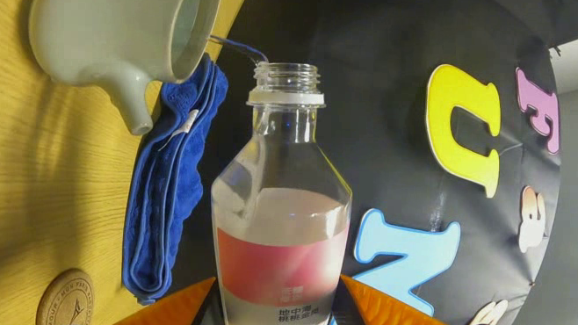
> Compute the norm of the vector from the teapot at pixel x=126, y=23 to the spot at pixel x=374, y=83. Reply in plain English.
My estimate is 56.5 centimetres.
> Need to know the nearer one: the spot at pixel x=53, y=56 or the spot at pixel x=374, y=83. Reply in plain English.
The spot at pixel x=53, y=56, I think.
> Using depth, how far is the spot at pixel x=53, y=56 from the spot at pixel x=46, y=207? Reply in plain English.
About 12.3 centimetres.
> does the teapot at pixel x=126, y=23 sit further than 20 centimetres away from the lens
No
